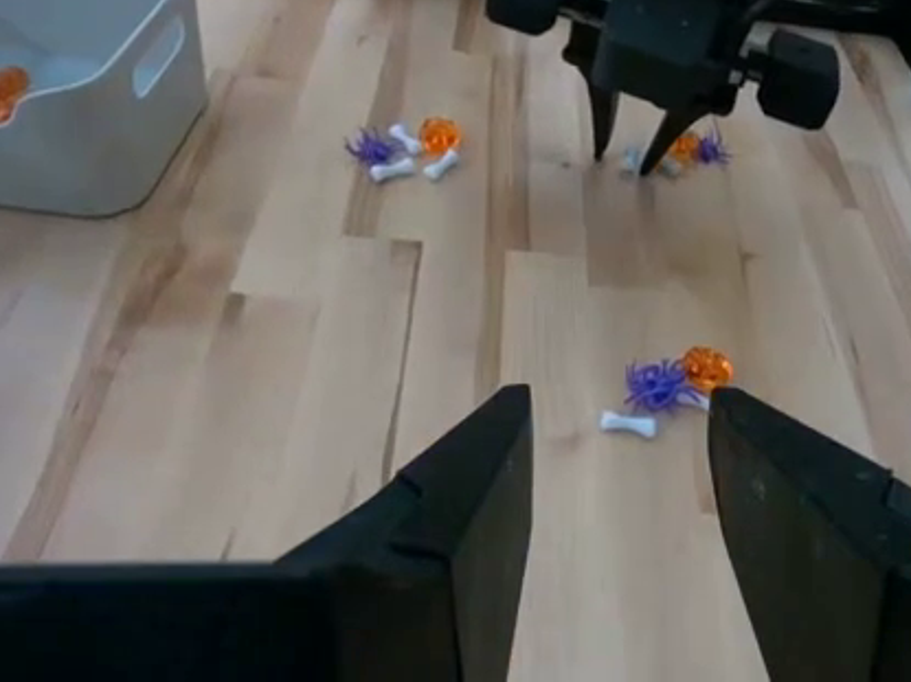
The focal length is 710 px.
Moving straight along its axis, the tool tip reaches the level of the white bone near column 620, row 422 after 7.3 in.
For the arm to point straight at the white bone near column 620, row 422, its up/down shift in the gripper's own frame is 4.3 in down.
